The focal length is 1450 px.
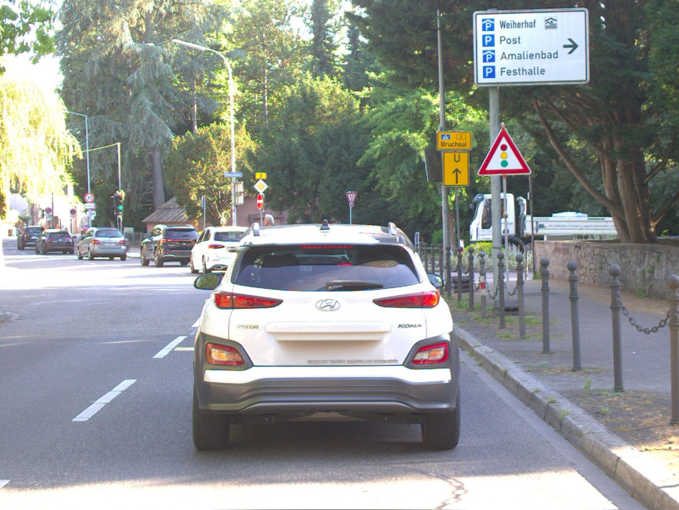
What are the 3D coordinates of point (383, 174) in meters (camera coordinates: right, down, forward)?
(2.08, -3.79, 68.90)

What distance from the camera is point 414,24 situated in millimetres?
33156

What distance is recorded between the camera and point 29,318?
26.4 m

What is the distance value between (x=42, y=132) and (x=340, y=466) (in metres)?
35.6

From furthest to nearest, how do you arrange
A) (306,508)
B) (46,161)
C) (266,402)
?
(46,161) → (266,402) → (306,508)

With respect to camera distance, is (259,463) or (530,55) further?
(530,55)

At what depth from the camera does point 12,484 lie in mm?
8751

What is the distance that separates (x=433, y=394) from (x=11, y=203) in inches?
1606

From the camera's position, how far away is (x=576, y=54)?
2356cm

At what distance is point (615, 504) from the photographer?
825cm

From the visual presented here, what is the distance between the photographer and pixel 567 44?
928 inches

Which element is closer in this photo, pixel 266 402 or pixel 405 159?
pixel 266 402

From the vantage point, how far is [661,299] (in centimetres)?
2484

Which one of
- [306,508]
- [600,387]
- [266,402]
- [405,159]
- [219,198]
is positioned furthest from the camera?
[219,198]

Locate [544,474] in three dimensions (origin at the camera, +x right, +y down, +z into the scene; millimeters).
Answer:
(1284, 1363, 9110)

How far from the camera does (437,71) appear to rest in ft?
112

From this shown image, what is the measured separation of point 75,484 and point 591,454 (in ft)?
11.7

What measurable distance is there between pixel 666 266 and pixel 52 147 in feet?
76.0

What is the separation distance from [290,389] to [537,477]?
164cm

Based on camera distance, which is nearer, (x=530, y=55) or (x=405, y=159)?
(x=530, y=55)

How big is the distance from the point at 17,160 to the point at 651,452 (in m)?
35.2

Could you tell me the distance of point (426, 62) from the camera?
3540 cm

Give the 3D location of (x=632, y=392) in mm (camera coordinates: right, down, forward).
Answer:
(2423, 1128, 12048)
